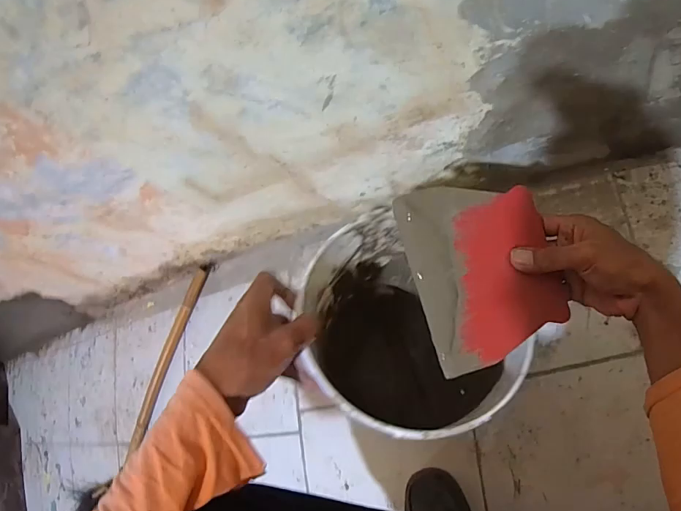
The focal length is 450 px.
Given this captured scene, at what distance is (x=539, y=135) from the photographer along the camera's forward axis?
58.2 cm

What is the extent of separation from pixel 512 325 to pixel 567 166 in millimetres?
418

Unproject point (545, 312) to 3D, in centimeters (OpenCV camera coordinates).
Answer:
(18.5, 5.1, 37.9)

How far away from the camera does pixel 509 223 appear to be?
404mm

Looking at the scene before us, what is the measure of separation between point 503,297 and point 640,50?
0.352m

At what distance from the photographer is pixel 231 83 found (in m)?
0.479

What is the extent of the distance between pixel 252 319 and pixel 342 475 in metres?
0.424

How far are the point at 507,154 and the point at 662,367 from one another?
1.316ft

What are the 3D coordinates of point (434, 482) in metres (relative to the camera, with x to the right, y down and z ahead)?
(0.120, 0.318, 0.569)

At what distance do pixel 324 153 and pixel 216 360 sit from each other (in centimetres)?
36.6

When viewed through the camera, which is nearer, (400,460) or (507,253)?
(507,253)

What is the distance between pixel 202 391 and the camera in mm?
322

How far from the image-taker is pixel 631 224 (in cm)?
59.0

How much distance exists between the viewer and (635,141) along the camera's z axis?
0.587 metres

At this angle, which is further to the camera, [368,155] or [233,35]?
[368,155]

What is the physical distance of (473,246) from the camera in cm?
40.1

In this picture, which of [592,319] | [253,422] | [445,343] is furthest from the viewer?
[253,422]

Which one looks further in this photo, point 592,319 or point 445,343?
point 592,319

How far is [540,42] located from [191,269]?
80.9 cm

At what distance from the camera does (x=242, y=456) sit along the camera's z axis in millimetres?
325

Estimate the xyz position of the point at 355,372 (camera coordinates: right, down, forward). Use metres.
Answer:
(0.018, 0.167, 0.637)

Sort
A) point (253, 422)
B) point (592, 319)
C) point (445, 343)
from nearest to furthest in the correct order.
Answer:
point (445, 343) < point (592, 319) < point (253, 422)

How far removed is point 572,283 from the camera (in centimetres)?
38.7
